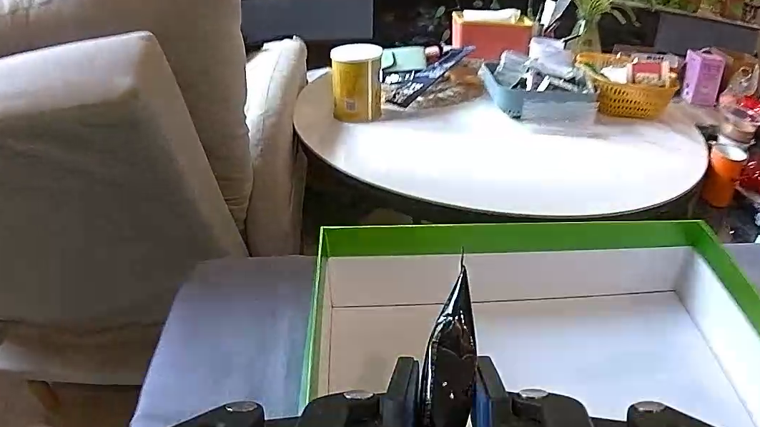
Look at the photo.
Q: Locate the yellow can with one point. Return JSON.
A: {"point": [357, 82]}
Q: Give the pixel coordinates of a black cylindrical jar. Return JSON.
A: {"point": null}
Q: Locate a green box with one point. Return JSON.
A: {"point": [510, 236]}
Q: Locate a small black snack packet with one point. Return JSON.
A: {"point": [450, 375]}
